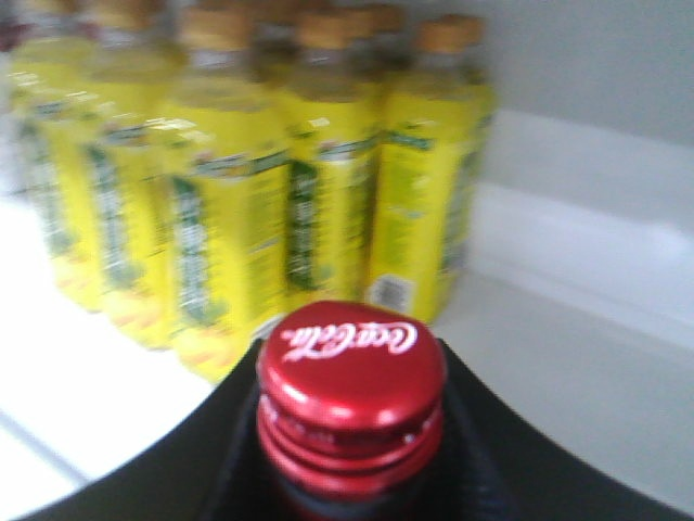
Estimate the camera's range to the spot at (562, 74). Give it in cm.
40.0

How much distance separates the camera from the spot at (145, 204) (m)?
0.303

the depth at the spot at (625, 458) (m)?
0.333

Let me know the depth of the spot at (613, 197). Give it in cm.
41.4

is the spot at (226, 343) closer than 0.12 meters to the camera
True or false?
False

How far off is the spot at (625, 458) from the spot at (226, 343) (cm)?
25.5

